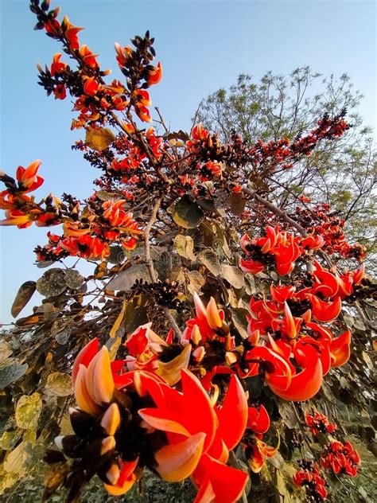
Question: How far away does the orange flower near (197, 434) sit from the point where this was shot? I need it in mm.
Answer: 176 millimetres.

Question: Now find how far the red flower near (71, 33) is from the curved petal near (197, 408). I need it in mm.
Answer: 553 millimetres.

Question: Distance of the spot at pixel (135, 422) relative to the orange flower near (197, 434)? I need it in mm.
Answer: 37 millimetres.

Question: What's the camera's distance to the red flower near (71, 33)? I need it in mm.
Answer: 516 millimetres.

